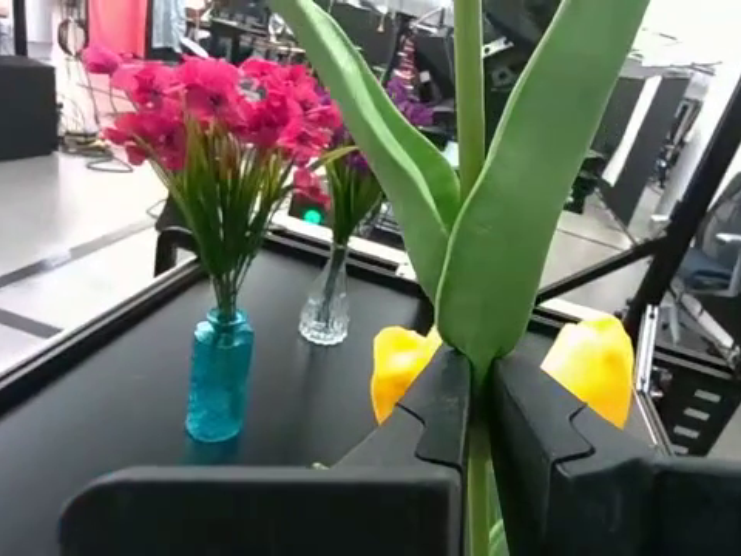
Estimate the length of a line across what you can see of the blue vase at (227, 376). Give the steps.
Real size ≈ 5.2 cm
Opposite edges: (191, 372), (248, 379)
Apparent size = sqrt((248 - 191)^2 + (379 - 372)^2) = 57 px
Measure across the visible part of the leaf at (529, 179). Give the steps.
Real size ≈ 1.6 cm
Opposite edges: (485, 162), (566, 193)
Apparent size = sqrt((566 - 485)^2 + (193 - 162)^2) = 87 px
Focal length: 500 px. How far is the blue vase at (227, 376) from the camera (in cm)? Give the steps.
Distance = focal length * real size / apparent size = 500 * 5.2 / 57 = 45.6 cm
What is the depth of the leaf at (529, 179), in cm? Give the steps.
Distance = focal length * real size / apparent size = 500 * 1.6 / 87 = 9.2 cm
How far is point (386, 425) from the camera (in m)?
0.069
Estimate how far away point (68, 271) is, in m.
2.163
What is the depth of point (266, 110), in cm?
35.6
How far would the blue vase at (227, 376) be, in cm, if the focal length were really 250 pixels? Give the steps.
Distance = focal length * real size / apparent size = 250 * 5.2 / 57 = 22.8 cm
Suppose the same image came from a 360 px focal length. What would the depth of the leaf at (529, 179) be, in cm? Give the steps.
Distance = focal length * real size / apparent size = 360 * 1.6 / 87 = 6.6 cm
